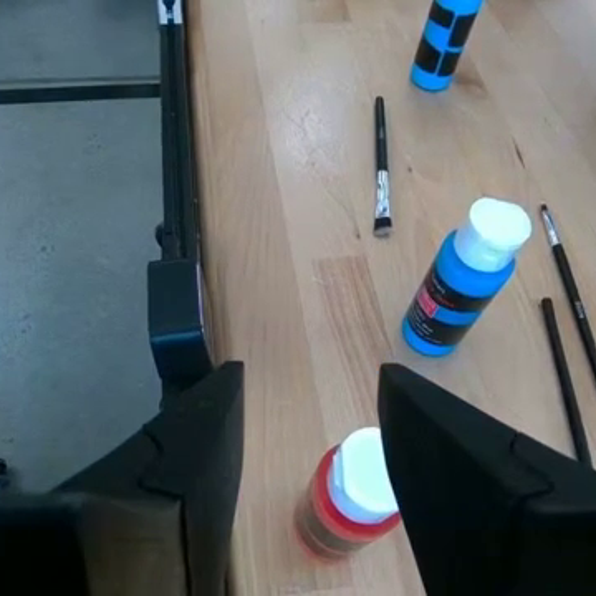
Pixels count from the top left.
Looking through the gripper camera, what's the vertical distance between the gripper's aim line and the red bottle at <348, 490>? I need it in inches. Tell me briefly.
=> Roughly 2.3 in down.
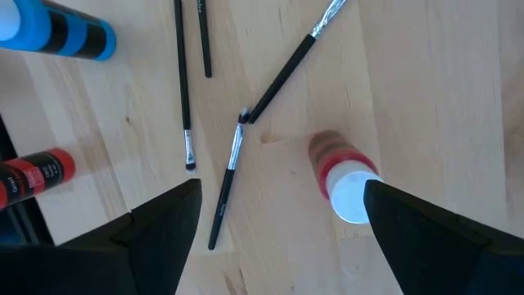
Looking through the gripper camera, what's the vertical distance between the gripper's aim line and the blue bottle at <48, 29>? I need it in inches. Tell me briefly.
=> Roughly 2.6 in up.
